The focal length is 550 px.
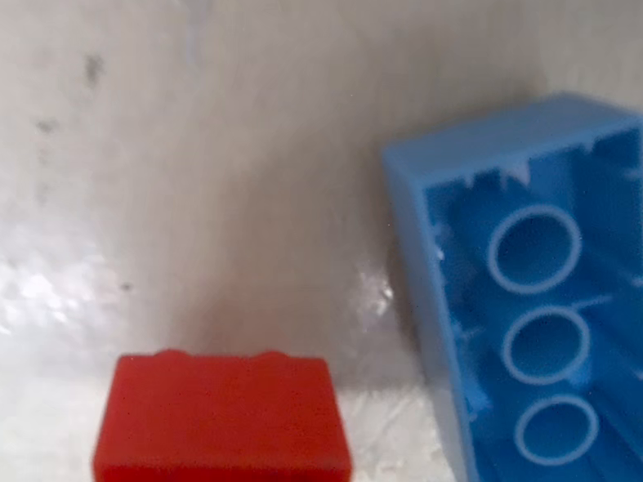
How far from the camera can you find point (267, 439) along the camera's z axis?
0.071 meters

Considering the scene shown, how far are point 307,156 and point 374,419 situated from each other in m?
0.057

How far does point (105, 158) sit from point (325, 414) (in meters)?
0.057

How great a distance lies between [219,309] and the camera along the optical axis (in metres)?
0.110

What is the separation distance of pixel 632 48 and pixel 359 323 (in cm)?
6.5

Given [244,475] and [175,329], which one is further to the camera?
[175,329]

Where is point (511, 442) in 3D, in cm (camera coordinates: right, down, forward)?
(3.2, 3.3, 10.8)

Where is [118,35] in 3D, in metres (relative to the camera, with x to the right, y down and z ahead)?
(-0.035, -0.033, 0.088)

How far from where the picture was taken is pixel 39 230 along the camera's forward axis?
0.098 m

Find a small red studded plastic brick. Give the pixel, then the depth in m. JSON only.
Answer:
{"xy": [220, 452], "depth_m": 0.068}

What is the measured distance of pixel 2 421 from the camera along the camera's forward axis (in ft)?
0.368

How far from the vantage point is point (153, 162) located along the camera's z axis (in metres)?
0.097

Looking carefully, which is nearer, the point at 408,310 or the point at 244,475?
the point at 244,475

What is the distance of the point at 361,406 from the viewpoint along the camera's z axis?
0.404 feet

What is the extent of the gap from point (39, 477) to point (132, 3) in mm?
99

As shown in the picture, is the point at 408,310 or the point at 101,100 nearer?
the point at 101,100

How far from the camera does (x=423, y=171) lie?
0.084 m

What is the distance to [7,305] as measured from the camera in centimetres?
10.3
